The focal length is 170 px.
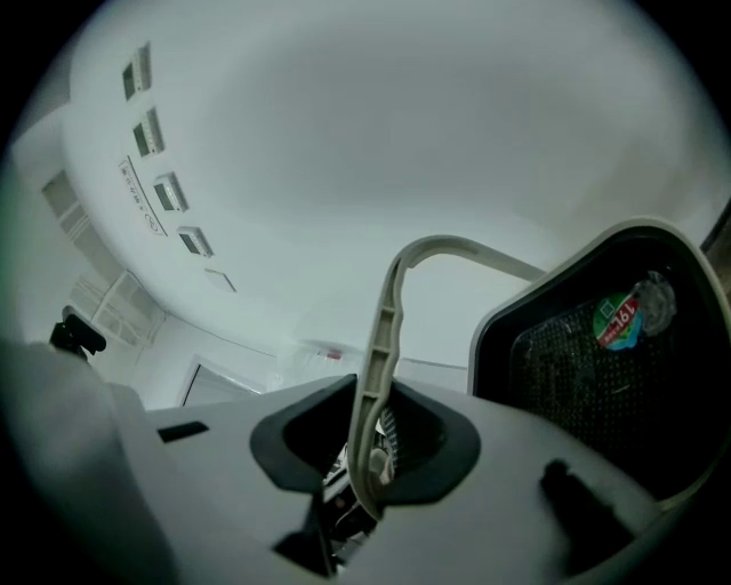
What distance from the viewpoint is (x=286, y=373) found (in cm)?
57.6

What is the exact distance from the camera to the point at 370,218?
9.12 inches

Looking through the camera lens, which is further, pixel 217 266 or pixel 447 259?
pixel 217 266

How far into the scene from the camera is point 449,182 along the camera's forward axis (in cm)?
17.2

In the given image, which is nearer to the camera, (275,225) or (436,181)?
(436,181)

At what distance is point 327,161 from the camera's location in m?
0.177

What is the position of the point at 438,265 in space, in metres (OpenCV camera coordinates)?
(0.116, -0.046, 0.273)

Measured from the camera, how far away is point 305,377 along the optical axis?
588 mm

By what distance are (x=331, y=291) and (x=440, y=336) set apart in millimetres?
323

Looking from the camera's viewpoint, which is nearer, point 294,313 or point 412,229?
point 412,229

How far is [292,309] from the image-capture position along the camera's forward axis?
49.1 cm

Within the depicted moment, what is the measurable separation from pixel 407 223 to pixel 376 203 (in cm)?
5.0

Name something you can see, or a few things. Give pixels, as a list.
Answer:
- container (593, 376)

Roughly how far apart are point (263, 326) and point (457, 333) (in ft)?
2.421

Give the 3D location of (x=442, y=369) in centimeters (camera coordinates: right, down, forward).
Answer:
(30.2, 31.2, 63.7)

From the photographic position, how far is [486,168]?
147 mm

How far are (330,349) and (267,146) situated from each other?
69.1 centimetres

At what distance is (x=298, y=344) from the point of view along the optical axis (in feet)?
2.382
